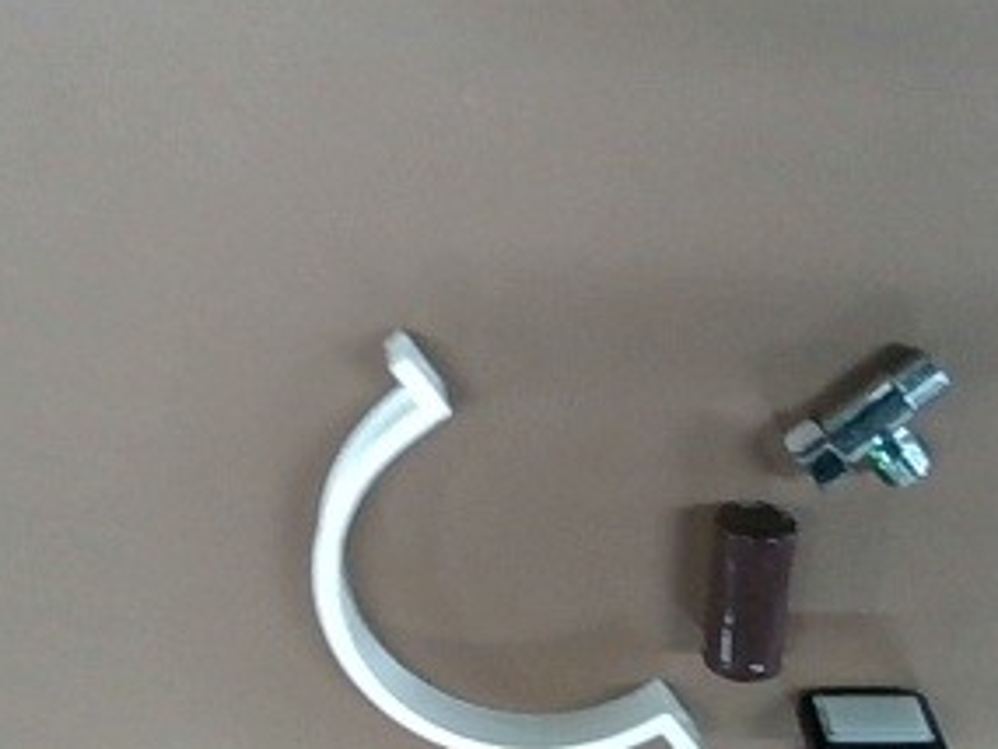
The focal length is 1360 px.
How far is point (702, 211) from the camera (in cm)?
46.1
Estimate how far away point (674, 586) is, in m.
0.516
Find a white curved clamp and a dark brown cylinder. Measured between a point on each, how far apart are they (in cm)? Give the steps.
White curved clamp: at (495, 736), depth: about 52.0 cm
Dark brown cylinder: at (754, 544), depth: about 48.1 cm
Difference in the image plane: about 11.9 cm
Depth difference = 52.0 - 48.1 = 3.9 cm
Distance = sqrt(difference in the image plane^2 + depth difference^2) = sqrt(11.9^2 + 3.9^2) = 12.5 cm
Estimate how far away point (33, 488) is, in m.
0.496
